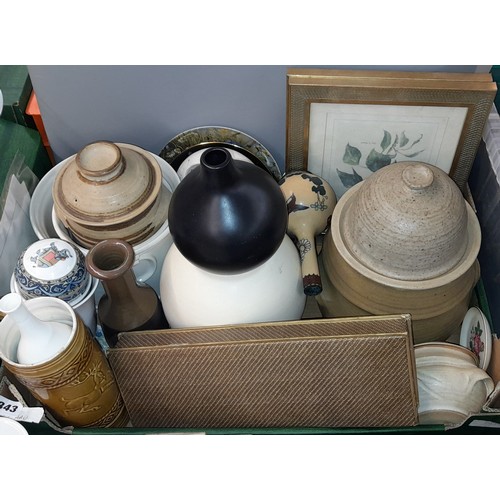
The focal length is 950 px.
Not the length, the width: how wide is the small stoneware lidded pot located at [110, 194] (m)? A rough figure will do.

Roughly 0.16 m.

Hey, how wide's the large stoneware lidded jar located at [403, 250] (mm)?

It's about 235 mm across.

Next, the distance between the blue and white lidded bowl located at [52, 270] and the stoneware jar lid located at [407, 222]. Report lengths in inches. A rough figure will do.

My estimate is 18 in.

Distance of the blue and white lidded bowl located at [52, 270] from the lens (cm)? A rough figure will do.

About 123 cm from the camera.

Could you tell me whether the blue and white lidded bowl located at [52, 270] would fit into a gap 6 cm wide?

no

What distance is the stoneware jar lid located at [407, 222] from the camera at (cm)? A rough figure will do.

I'd estimate 120 cm.

